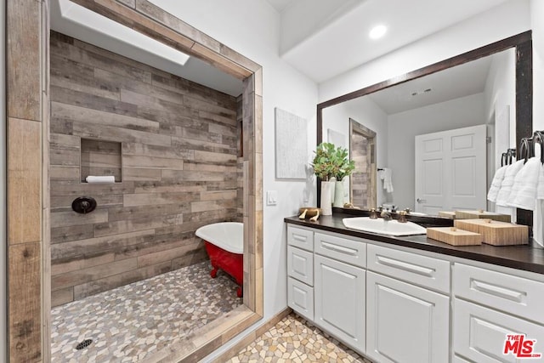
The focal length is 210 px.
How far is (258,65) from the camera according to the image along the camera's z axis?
175 cm

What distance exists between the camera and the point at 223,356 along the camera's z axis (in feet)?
4.88

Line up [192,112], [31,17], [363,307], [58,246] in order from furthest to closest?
[192,112] → [58,246] → [363,307] → [31,17]

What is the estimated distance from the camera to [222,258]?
2.42 meters

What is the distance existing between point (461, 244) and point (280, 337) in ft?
4.75

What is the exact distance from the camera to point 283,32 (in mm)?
1919

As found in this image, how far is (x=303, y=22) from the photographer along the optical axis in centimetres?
176

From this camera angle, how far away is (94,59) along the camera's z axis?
220cm

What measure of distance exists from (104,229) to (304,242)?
2132 mm

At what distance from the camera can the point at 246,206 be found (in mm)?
1752

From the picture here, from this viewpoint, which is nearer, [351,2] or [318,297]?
[351,2]

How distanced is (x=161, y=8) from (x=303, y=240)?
186 cm

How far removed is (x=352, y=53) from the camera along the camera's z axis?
187 centimetres

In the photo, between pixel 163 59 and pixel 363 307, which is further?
pixel 163 59

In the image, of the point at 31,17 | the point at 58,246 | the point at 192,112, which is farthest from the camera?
the point at 192,112

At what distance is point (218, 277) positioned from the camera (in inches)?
105

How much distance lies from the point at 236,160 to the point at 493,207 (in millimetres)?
3032

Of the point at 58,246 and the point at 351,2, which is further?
the point at 58,246

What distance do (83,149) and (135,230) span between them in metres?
1.02

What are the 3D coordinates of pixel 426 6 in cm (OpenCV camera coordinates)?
(101, -115, 139)

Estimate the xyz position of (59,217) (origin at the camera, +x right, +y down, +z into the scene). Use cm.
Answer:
(-203, 34, 202)

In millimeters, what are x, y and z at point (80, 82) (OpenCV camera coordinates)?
(-1919, -996, 2119)

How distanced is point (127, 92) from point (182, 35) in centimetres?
157
